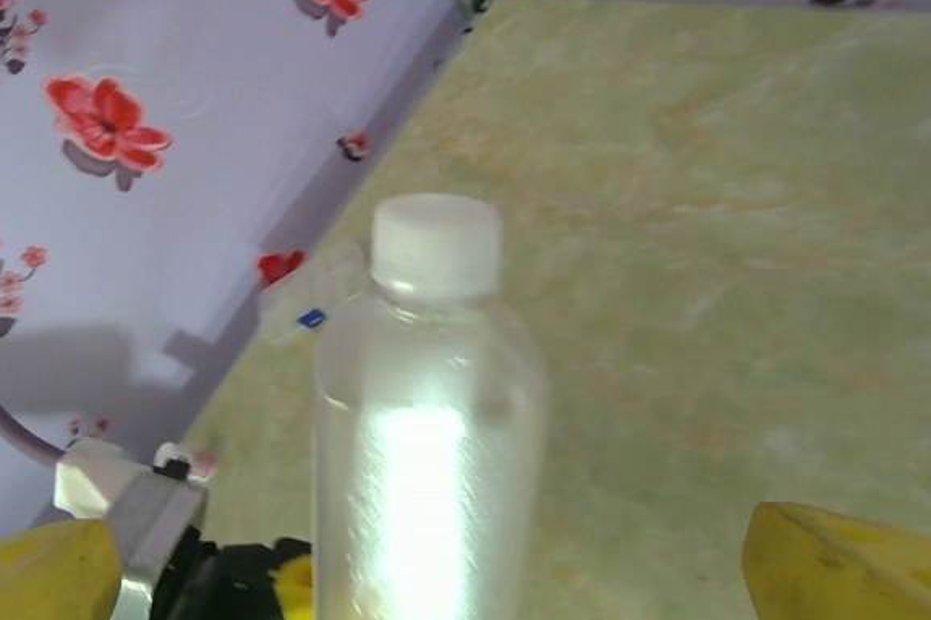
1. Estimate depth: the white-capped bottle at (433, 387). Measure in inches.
It's about 5.3 in away.
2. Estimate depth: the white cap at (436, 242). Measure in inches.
It's about 5.4 in away.
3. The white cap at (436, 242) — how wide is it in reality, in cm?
2.9 cm, roughly.
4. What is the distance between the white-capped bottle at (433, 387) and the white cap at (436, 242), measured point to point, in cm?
Roughly 3.1 cm in a straight line.
